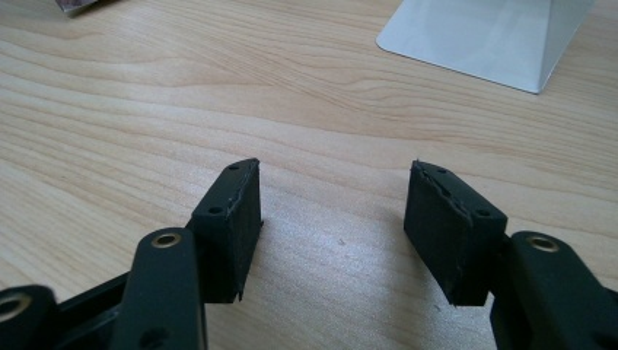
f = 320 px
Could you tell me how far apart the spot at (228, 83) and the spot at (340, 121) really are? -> Approximately 0.058m
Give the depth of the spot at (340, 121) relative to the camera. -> Approximately 0.137m
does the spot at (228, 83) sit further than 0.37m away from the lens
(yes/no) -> No
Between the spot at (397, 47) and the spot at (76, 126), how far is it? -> Approximately 0.159m
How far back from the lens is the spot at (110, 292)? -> Approximately 0.066m
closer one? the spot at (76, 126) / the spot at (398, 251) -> The spot at (398, 251)
